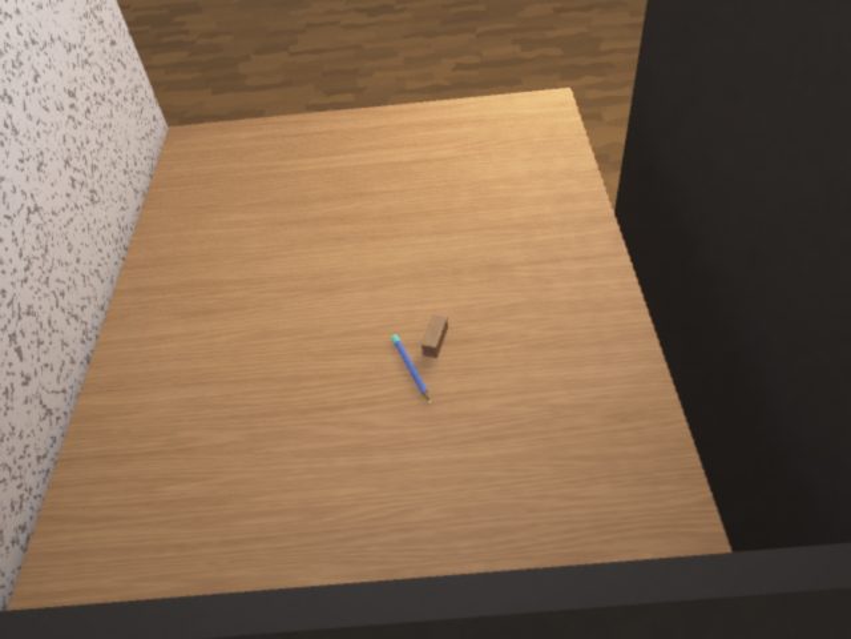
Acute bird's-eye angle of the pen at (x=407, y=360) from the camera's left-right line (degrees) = 66°
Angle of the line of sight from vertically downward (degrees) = 42°
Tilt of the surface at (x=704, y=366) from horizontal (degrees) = 90°
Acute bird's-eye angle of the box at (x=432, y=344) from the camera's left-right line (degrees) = 73°
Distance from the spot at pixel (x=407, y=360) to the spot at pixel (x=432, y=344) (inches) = 2 inches
